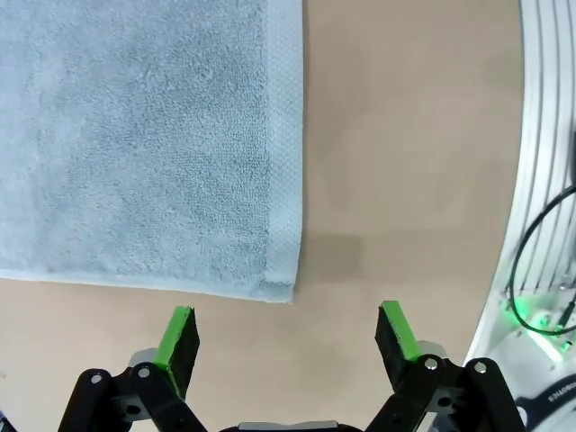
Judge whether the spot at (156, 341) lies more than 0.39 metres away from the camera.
No

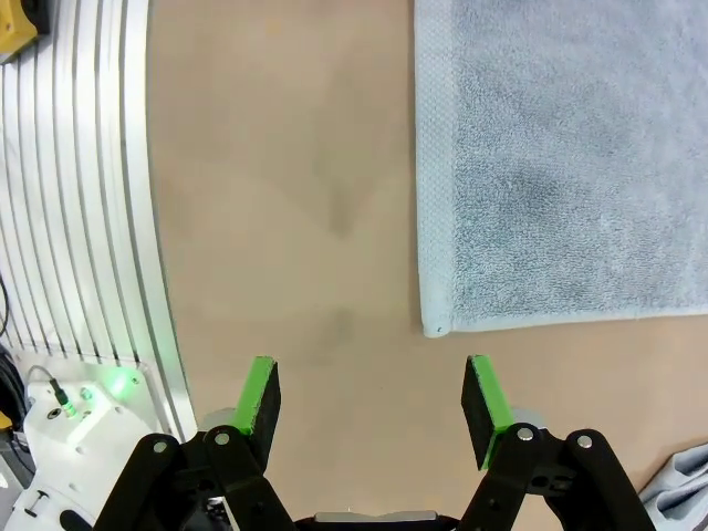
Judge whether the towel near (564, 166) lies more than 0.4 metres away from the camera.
No

